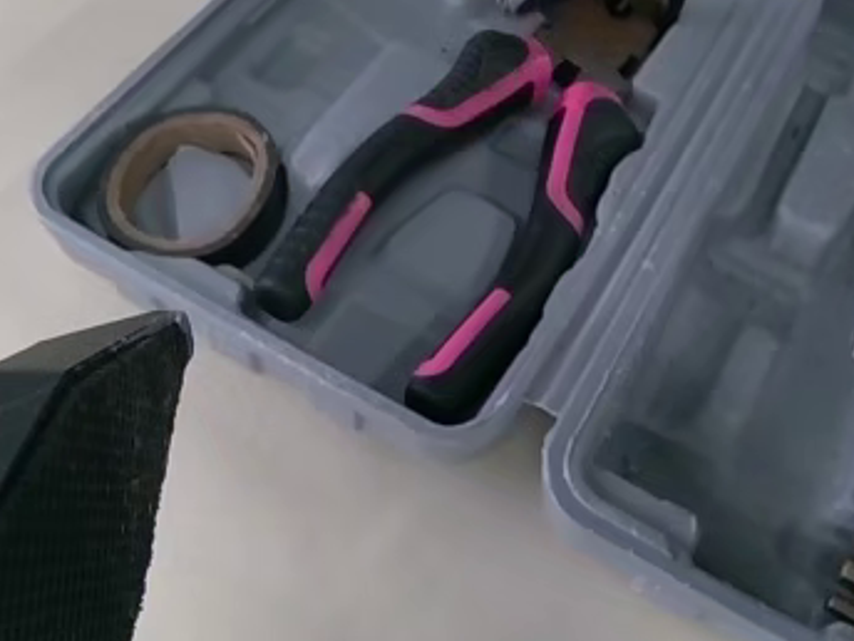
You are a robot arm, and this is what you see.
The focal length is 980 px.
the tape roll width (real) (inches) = 1.6
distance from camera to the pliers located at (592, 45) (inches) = 10.4
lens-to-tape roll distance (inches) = 9.3
